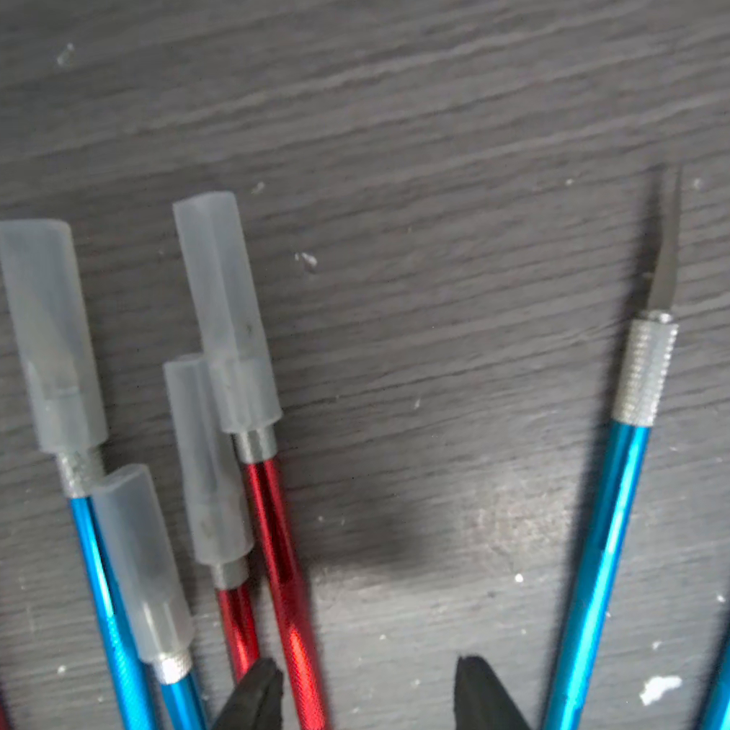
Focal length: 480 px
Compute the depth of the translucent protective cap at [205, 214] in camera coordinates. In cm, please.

Maybe 8.3 cm.

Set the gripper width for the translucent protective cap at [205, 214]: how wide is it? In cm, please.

Something like 1.1 cm.

